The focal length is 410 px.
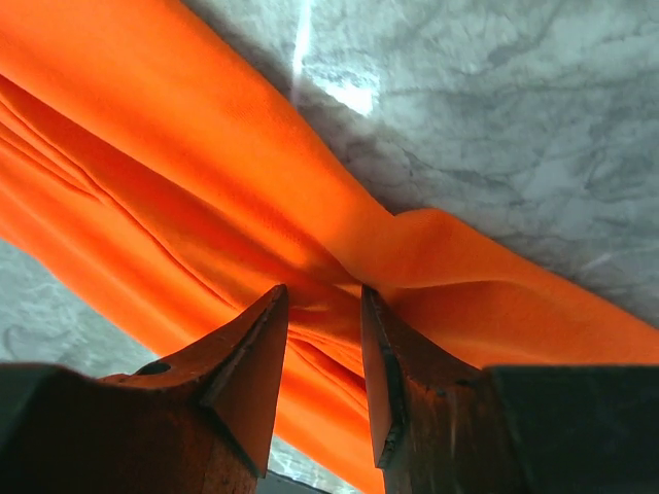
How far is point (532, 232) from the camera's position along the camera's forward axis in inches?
4.33

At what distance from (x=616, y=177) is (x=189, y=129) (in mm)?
118

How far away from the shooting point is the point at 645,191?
0.093m

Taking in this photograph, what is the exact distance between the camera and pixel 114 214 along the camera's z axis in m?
0.171

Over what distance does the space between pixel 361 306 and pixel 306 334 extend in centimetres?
3.5

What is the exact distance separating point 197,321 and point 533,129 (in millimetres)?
169

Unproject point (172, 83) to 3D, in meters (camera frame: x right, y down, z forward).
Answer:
(-0.048, -0.047, 0.117)

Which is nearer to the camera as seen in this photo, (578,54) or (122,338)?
(578,54)

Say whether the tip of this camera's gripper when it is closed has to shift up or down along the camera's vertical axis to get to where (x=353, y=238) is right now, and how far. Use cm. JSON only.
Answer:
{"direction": "up", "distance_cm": 2.1}

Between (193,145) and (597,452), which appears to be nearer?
(597,452)

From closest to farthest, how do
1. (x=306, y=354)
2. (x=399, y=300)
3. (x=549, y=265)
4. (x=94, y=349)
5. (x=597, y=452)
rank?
1. (x=597, y=452)
2. (x=549, y=265)
3. (x=399, y=300)
4. (x=306, y=354)
5. (x=94, y=349)

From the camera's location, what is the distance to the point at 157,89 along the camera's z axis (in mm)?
121

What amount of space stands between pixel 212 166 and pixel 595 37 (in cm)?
10.9

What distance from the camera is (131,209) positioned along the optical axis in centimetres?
15.9

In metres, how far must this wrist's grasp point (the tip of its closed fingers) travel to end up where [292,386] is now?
0.080

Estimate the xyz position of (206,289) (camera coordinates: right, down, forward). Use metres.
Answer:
(-0.058, 0.020, 0.177)

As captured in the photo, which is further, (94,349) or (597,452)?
(94,349)

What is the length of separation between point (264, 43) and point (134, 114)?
0.185ft

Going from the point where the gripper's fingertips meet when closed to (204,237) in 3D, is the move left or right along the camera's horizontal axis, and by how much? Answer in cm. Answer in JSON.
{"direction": "left", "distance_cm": 4.7}

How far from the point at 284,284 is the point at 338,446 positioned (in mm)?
131

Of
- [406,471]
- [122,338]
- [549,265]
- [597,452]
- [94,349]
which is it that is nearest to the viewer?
[597,452]

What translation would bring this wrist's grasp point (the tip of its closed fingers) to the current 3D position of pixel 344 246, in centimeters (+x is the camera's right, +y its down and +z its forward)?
(0.7, -1.8, -1.7)

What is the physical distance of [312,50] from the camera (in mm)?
101

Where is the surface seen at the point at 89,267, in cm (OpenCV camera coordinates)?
(-13.2, 1.2, 21.4)

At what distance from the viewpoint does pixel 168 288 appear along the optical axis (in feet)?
0.637

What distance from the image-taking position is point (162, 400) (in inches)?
1.91

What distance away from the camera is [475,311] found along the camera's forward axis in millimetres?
130
